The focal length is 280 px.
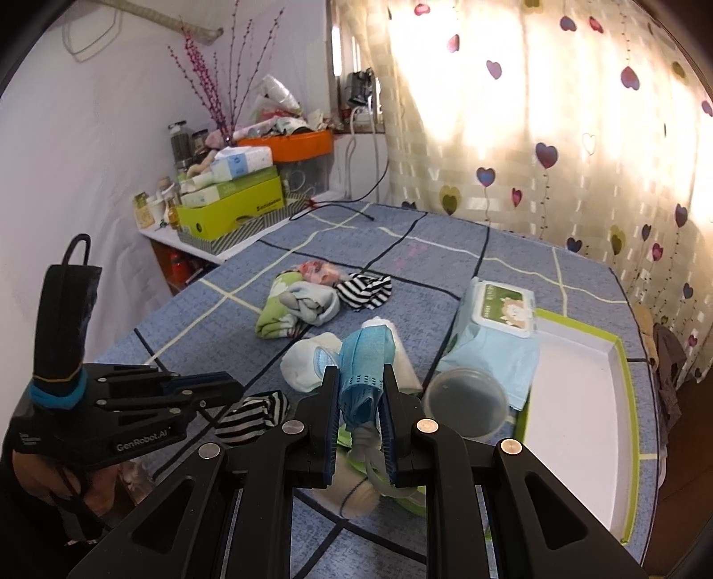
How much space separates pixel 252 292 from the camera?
0.418 m

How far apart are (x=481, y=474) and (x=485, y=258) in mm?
477

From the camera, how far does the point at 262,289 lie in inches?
16.73

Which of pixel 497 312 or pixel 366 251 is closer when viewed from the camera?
pixel 497 312

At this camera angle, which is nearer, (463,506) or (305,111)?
(463,506)

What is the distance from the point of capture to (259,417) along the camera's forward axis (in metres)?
0.220

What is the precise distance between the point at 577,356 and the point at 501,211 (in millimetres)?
427

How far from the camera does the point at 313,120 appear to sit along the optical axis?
0.706 m

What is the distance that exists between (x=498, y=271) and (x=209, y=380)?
0.455 metres

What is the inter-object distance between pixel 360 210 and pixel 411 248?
238 mm

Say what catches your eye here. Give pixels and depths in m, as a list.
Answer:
- blue face mask [366,356]: 0.122 m
- sock [254,414]: 0.221 m
- round lidded container [466,401]: 0.194 m
- wipes pack [495,325]: 0.234 m

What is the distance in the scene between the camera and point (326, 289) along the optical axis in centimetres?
31.8

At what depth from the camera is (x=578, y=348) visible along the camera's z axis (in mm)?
282

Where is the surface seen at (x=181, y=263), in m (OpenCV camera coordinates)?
(-0.709, -0.160, 0.950)

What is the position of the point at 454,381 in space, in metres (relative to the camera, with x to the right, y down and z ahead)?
(0.082, 0.065, 0.210)

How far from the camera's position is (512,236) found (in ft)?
1.759

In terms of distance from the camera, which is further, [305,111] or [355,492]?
[305,111]

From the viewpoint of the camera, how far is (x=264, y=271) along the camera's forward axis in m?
0.465
